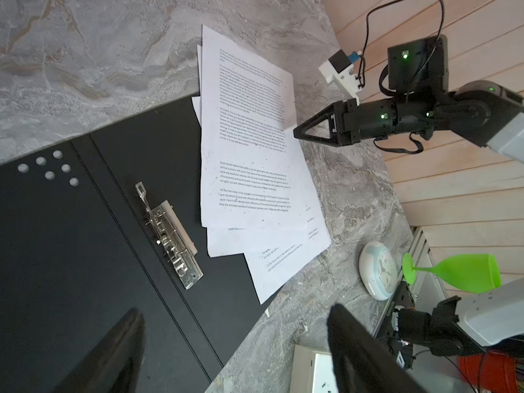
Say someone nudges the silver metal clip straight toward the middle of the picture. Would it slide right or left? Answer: Right
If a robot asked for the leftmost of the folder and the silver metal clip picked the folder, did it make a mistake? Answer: No
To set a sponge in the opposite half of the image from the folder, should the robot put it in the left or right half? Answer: Right
